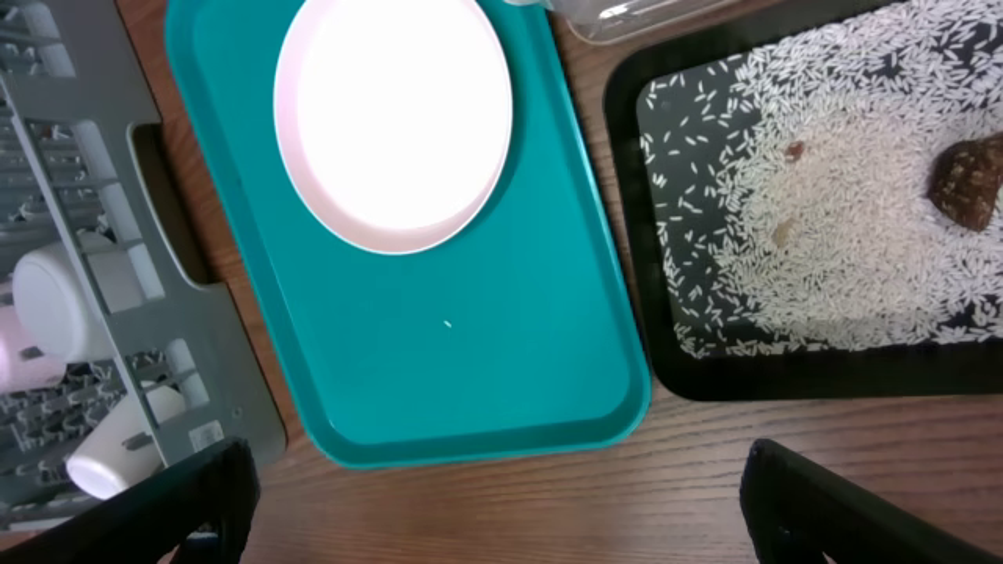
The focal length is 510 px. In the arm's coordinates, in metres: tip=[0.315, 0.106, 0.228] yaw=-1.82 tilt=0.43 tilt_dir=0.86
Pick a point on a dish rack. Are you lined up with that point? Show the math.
Dish rack: pixel (85, 182)
Spot straight below the gripper: (647, 253)
Gap right in the picture ≈ -0.402 m
Gap up in the picture ≈ 0.036 m
Picture right, in the arm's axes = (cos(yaw), sin(yaw)) = (cos(-1.82), sin(-1.82)) = (-0.247, -0.969)
Picture up, in the arm's axes = (-sin(yaw), cos(yaw)) = (0.969, -0.247)
Move = gap right × picture right + gap up × picture up = -0.402 × (-0.247, -0.969) + 0.036 × (0.969, -0.247) = (0.134, 0.381) m
Goal = tip + move = (0.315, 0.106) + (0.134, 0.381) = (0.449, 0.487) m
Length of the move = √(0.134² + 0.381²) = 0.404 m
Lined up (within 0.02 m)? 0.404 ≥ 0.02, so no
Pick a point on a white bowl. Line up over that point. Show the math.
White bowl: pixel (392, 75)
Spot straight below the gripper: (647, 253)
Gap right in the picture ≈ -0.174 m
Gap up in the picture ≈ 0.107 m
Picture right, in the arm's axes = (cos(yaw), sin(yaw)) = (cos(-1.82), sin(-1.82)) = (-0.247, -0.969)
Picture up, in the arm's axes = (-sin(yaw), cos(yaw)) = (0.969, -0.247)
Move = gap right × picture right + gap up × picture up = -0.174 × (-0.247, -0.969) + 0.107 × (0.969, -0.247) = (0.147, 0.142) m
Goal = tip + move = (0.315, 0.106) + (0.147, 0.142) = (0.462, 0.248) m
Length of the move = √(0.147² + 0.142²) = 0.204 m
Lined up already (within 0.02 m)? 0.204 ≥ 0.02, so no
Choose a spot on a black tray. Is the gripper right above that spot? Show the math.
Black tray: pixel (931, 368)
Spot straight below the gripper: (647, 253)
Gap right in the picture ≈ 0.144 m
Gap up in the picture ≈ -0.048 m
Picture right, in the arm's axes = (cos(yaw), sin(yaw)) = (cos(-1.82), sin(-1.82)) = (-0.247, -0.969)
Picture up, in the arm's axes = (-sin(yaw), cos(yaw)) = (0.969, -0.247)
Move = gap right × picture right + gap up × picture up = 0.144 × (-0.247, -0.969) + (-0.048) × (0.969, -0.247) = (-0.082, -0.128) m
Goal = tip + move = (0.315, 0.106) + (-0.082, -0.128) = (0.233, -0.022) m
Length of the move = √((-0.082)² + (-0.128)²) = 0.152 m
Lined up (within 0.02 m)? 0.152 ≥ 0.02, so no
